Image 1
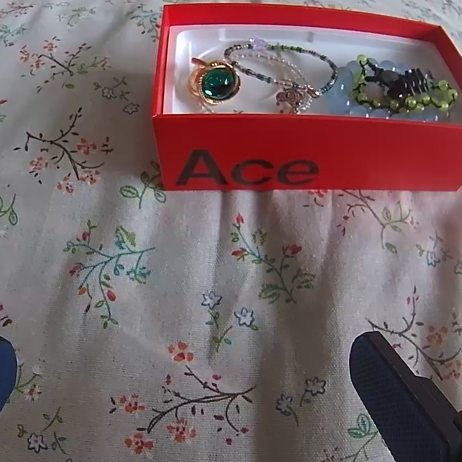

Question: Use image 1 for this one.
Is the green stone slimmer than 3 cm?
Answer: yep

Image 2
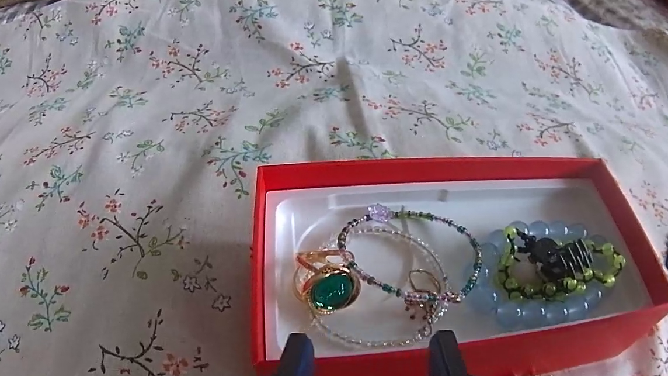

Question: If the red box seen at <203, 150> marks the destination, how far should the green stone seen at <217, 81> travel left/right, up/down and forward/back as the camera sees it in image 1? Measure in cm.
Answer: 0.7 cm to the left / 3.5 cm down / 0.2 cm back

